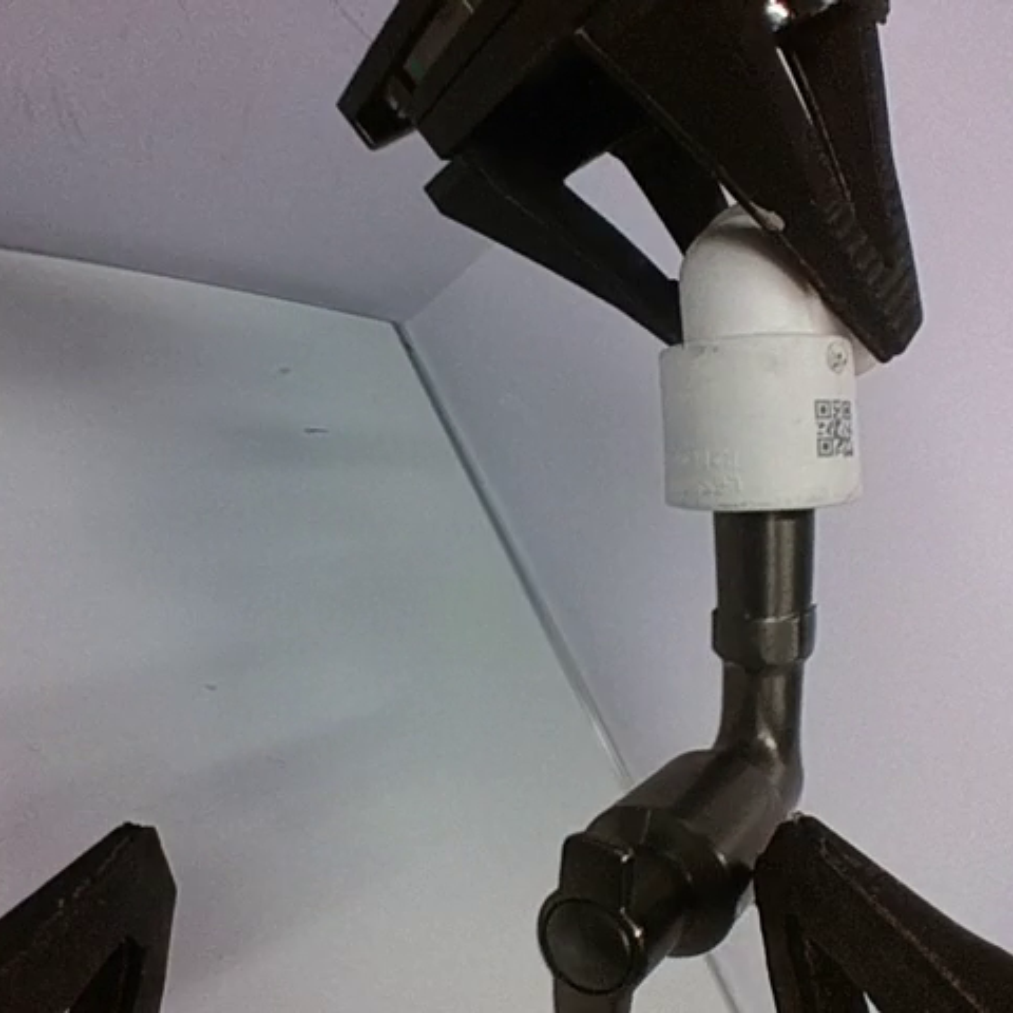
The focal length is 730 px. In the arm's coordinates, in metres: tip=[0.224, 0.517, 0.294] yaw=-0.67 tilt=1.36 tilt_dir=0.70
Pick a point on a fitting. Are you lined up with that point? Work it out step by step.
Fitting: pixel (754, 433)
Going straight down, the gripper lands at: (26, 971)
Error right in the picture ≈ 0.007 m
Error up in the picture ≈ 0.052 m
Picture right, in the arm's axes = (cos(yaw), sin(yaw)) = (cos(-0.67), sin(-0.67)) = (0.784, -0.621)
Picture up, in the arm's axes = (-sin(yaw), cos(yaw)) = (0.621, 0.784)
Move = error right × picture right + error up × picture up = 0.007 × (0.784, -0.621) + 0.052 × (0.621, 0.784) = (0.038, 0.036) m
New position = tip + move = (0.224, 0.517) + (0.038, 0.036) = (0.262, 0.553) m
Distance to move = √(0.038² + 0.036²) = 0.052 m
Lined up (within 0.02 m)? 0.052 ≥ 0.02, so no
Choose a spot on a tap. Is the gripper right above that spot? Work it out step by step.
Tap: pixel (762, 718)
Going straight down, the gripper lands at: (26, 971)
Error right in the picture ≈ 0.032 m
Error up in the picture ≈ 0.021 m
Picture right, in the arm's axes = (cos(yaw), sin(yaw)) = (cos(-0.67), sin(-0.67)) = (0.784, -0.621)
Picture up, in the arm's axes = (-sin(yaw), cos(yaw)) = (0.621, 0.784)
Move = error right × picture right + error up × picture up = 0.032 × (0.784, -0.621) + 0.021 × (0.621, 0.784) = (0.038, -0.003) m
New position = tip + move = (0.224, 0.517) + (0.038, -0.003) = (0.262, 0.514) m
Distance to move = √(0.038² + (-0.003)²) = 0.038 m
Lined up (within 0.02 m)? 0.038 ≥ 0.02, so no
